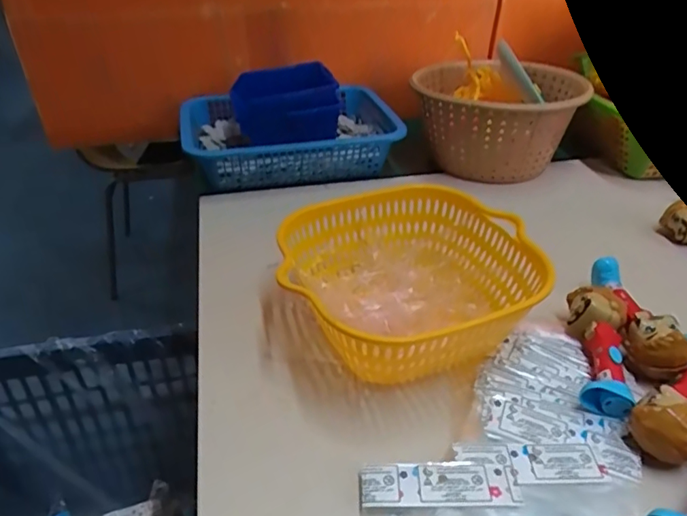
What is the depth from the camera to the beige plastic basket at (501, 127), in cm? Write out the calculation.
Edges: (412, 89), (592, 87)
True span across the line of sight ≈ 24.8 cm
Apparent span = √((592 - 412)² + (89 - 87)²) = 180 px
Focal length ≈ 530 px
Distance from the camera = focal length · true span / apparent span = 530 · 24.8 / 180 = 73.0 cm
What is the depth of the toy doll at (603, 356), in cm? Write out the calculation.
Edges: (594, 286), (605, 416)
True span across the line of sight ≈ 10.3 cm
Apparent span = √((605 - 594)² + (416 - 286)²) = 130 px
Distance from the camera = focal length · true span / apparent span = 530 · 10.3 / 130 = 42.0 cm
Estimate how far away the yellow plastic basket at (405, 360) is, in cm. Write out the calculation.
Edges: (276, 280), (555, 280)
True span across the line of sight ≈ 24.1 cm
Apparent span = 555 - 276 = 279 px
Distance from the camera = focal length · true span / apparent span = 530 · 24.1 / 279 = 45.8 cm
